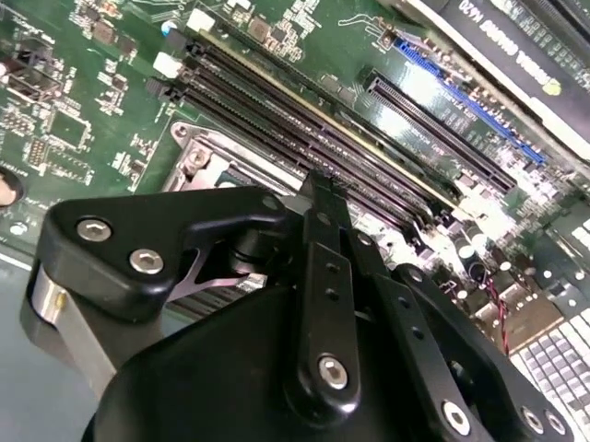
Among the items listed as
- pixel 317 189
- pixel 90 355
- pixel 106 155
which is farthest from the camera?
pixel 106 155

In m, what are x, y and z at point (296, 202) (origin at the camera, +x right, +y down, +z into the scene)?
(0.001, -0.006, 0.132)

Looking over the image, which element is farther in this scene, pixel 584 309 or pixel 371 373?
pixel 584 309

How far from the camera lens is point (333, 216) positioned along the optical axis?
0.127 m

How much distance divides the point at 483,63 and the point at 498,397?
79mm

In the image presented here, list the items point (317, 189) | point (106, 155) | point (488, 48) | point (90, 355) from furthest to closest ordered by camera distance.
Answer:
point (106, 155)
point (317, 189)
point (488, 48)
point (90, 355)

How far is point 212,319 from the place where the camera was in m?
0.072

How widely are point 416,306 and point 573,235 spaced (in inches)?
5.74

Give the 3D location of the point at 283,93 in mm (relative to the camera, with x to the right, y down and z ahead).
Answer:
(-4, -54, 158)

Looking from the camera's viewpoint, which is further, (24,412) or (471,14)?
(24,412)

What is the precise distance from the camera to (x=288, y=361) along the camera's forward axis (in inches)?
2.63

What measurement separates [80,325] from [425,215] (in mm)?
164

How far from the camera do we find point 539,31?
14.3 centimetres

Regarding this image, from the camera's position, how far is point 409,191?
7.21 inches

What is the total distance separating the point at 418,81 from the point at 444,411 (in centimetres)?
13.7

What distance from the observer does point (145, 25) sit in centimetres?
14.7

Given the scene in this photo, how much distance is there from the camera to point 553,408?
0.083 metres

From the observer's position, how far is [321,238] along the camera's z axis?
4.17 inches

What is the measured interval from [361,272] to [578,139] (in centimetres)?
7.0

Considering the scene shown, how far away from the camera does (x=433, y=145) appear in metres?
0.174

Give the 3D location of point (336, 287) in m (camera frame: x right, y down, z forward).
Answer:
(0.010, 0.016, 0.085)

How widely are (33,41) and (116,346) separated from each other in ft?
0.494
